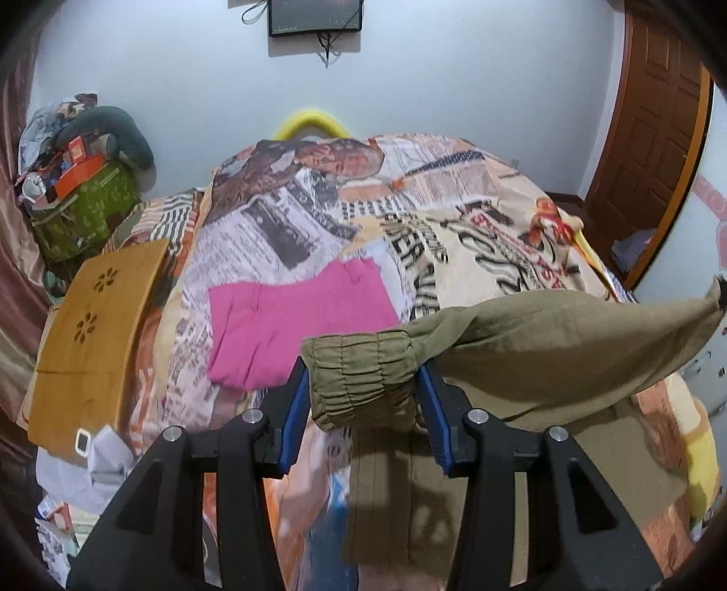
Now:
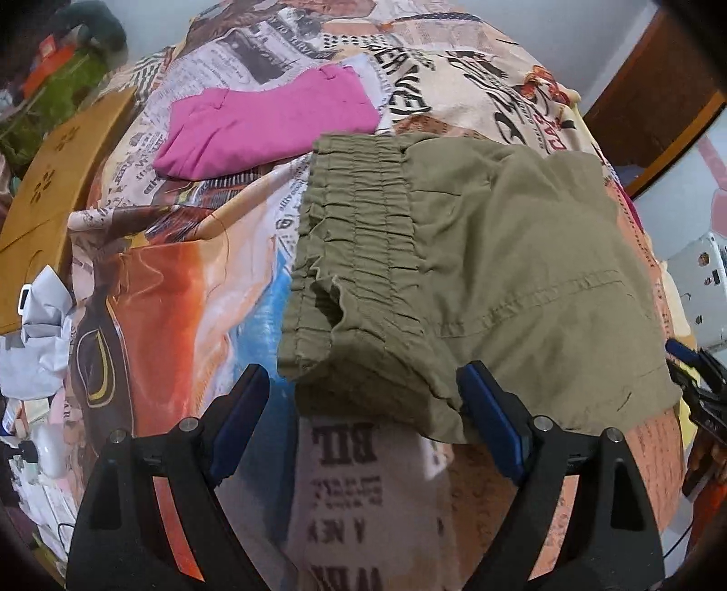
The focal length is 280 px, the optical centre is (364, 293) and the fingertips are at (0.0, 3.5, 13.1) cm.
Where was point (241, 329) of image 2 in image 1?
[312, 532]
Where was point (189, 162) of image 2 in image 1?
[240, 377]
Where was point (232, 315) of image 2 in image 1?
[303, 520]
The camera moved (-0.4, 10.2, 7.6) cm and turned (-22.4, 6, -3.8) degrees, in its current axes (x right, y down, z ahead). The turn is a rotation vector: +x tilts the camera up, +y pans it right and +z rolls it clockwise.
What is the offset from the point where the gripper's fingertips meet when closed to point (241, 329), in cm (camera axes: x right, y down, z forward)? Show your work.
In image 1: (312, 532)
Lens distortion: too large to triangulate
Depth by eye ≈ 15.2 cm
Right of the camera ≈ -7.2 cm
Down from the camera ≈ 2.1 cm
From the fingertips = (right, down, depth) - fingertips = (-7.2, 2.1, 15.2) - (0.0, 3.5, 13.1) = (-7.2, -1.4, 2.1) cm
Would the fingertips close on that exact spot? no
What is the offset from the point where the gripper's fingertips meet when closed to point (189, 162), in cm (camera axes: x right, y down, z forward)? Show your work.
In image 1: (240, 377)
Lens distortion: too large to triangulate
Depth by eye ≈ 21.9 cm
Right of the camera ≈ -17.7 cm
Down from the camera ≈ -13.2 cm
From the fingertips = (right, down, depth) - fingertips = (-17.7, -13.2, 21.9) - (0.0, 3.5, 13.1) = (-17.7, -16.7, 8.8) cm
Would the fingertips close on that exact spot? no
